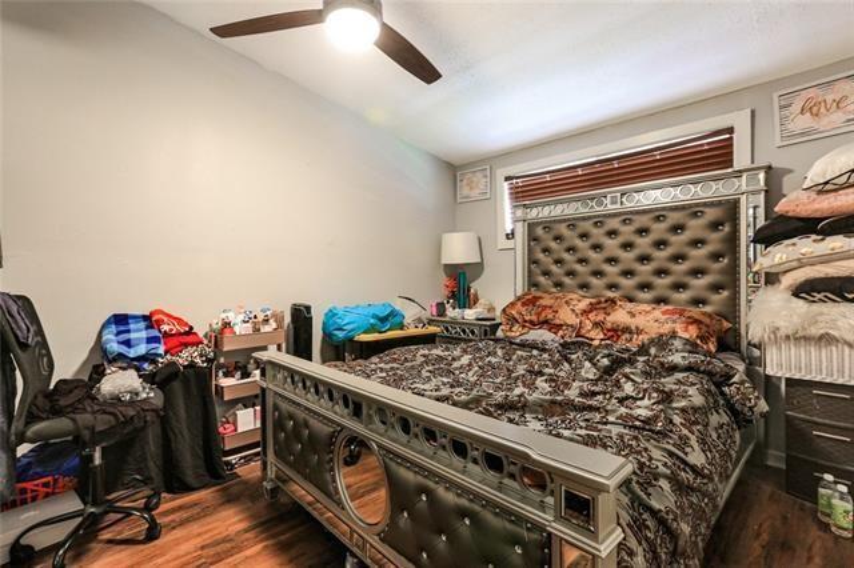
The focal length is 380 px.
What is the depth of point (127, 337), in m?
1.96
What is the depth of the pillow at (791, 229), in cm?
189.5
